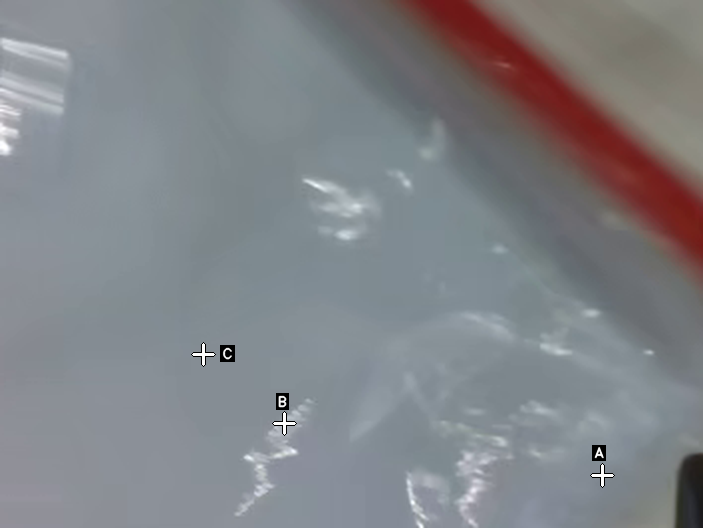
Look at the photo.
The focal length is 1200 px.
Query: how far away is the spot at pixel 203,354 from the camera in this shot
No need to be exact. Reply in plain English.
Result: The camera is 9 in from the spot at pixel 203,354.
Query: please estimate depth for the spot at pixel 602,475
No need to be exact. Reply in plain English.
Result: Estimated at 8 in.
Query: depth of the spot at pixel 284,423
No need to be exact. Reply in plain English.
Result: Roughly 9 in.
